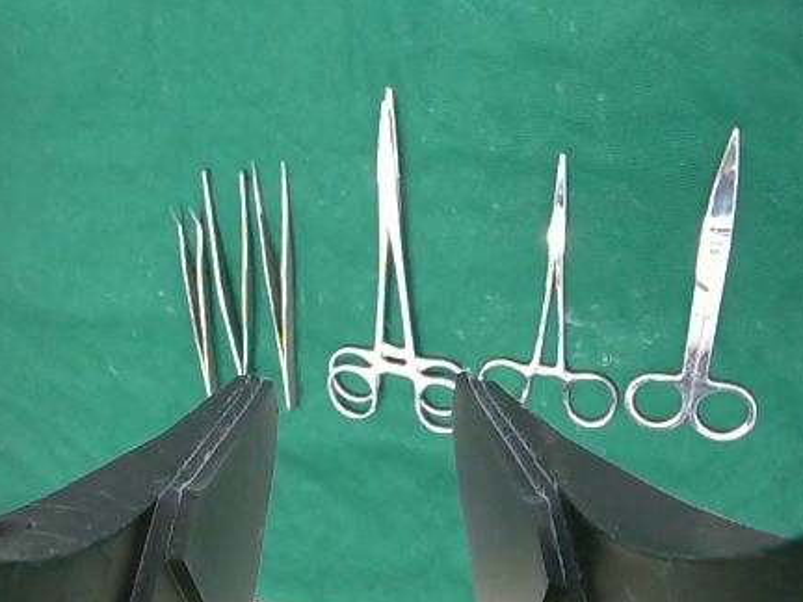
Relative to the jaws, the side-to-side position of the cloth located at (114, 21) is 11.4 centimeters left.
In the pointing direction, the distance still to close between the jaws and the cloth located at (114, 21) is 23.3 centimeters.
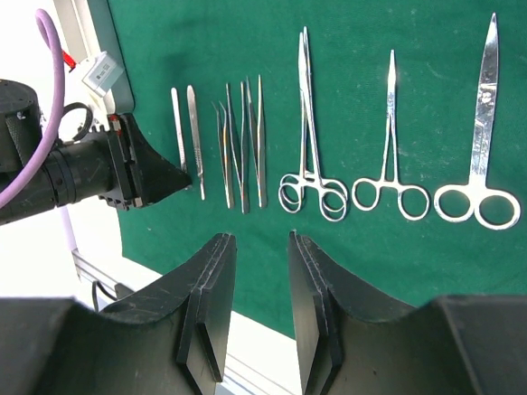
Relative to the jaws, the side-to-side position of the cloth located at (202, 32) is 5.8 centimeters left.
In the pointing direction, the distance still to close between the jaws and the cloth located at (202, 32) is 27.6 centimeters.
